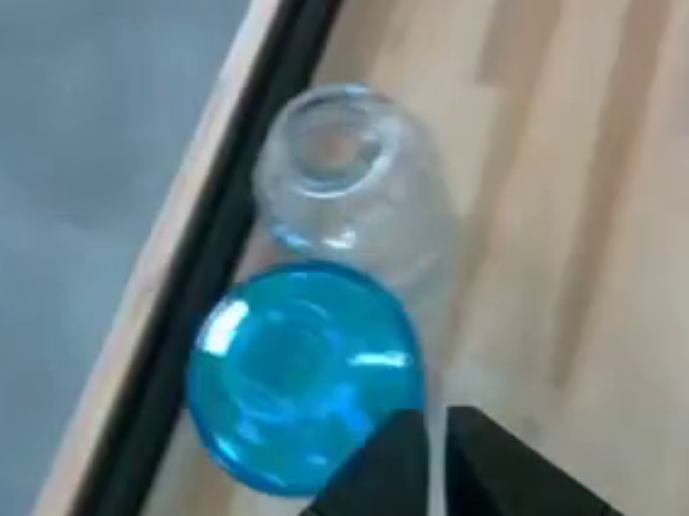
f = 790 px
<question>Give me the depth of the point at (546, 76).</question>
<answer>About 329 mm</answer>
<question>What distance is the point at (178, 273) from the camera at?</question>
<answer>About 320 mm</answer>
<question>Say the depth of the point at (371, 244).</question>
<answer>About 247 mm</answer>
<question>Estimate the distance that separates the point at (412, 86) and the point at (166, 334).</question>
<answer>About 146 mm</answer>
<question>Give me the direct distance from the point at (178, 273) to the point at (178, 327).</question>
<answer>About 22 mm</answer>
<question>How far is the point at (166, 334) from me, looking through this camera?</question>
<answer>About 313 mm</answer>
